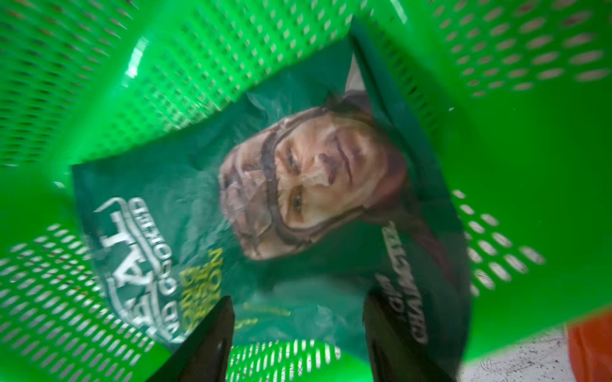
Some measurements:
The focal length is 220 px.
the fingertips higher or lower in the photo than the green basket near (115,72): Lower.
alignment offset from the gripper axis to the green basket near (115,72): Left: 12.4 cm; up: 8.8 cm.
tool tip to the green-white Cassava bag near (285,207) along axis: 4.3 cm.
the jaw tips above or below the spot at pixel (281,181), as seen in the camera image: Below.
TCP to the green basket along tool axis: 9.5 cm.
